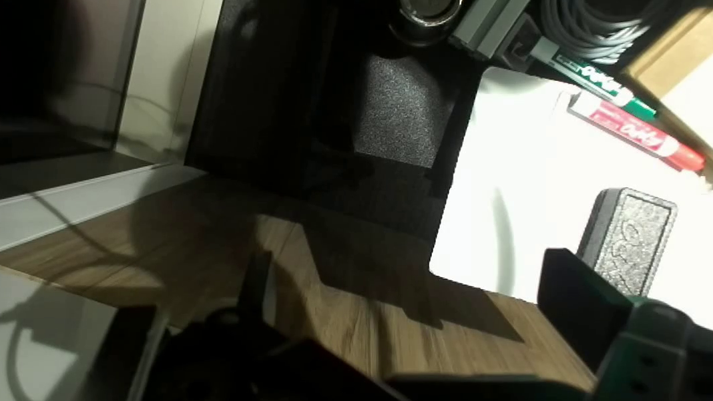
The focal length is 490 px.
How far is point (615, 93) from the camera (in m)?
0.434
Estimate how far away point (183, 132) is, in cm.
52.2
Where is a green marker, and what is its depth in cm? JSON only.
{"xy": [596, 81], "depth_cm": 43.2}
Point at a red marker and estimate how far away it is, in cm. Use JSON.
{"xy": [638, 130], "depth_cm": 43.1}
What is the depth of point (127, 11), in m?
0.480
